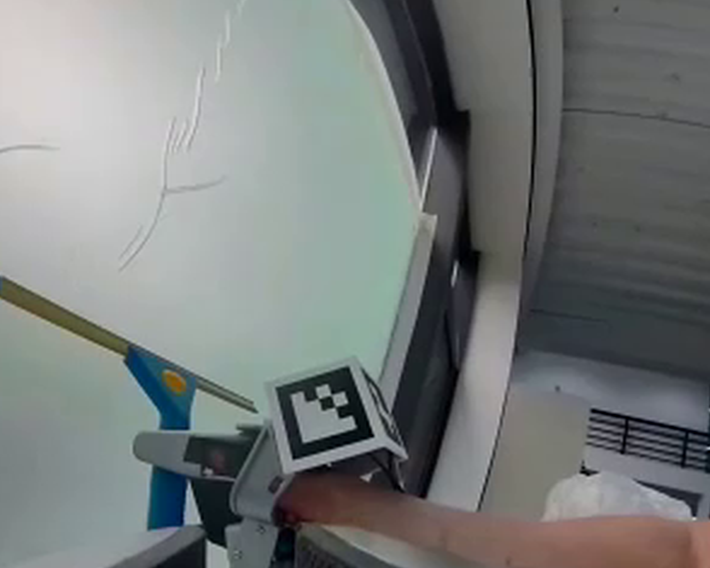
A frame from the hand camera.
<question>From the camera, how far is point <90, 187>? Report lengths in centimetres. Roughly is fine.</question>
<answer>24 cm.</answer>
<question>Say which is more distant from the camera: point <411, 327> or point <39, 172>.</question>
<answer>Point <411, 327>.</answer>
<question>Of point <102, 513> and point <501, 373>, which one is farther from the camera?</question>
<answer>Point <501, 373>.</answer>
<question>Please tell me the depth of point <532, 373> as seen from the camera. Report lengths in centimetres. Roughly is fine.</question>
<answer>331 cm.</answer>
<question>Give me the depth of point <489, 97>. Report lengths in centimetres. Roughly is fine.</question>
<answer>139 cm.</answer>
<question>Compute the norm of the vector from point <501, 373> to point <489, 97>. Report lengths in centimetres. Roughly is fine.</question>
<answer>126 cm.</answer>
<question>Compute the norm of the vector from point <532, 373> to point <39, 172>. Report lengths in centimetres. Roughly is fine.</question>
<answer>373 cm.</answer>
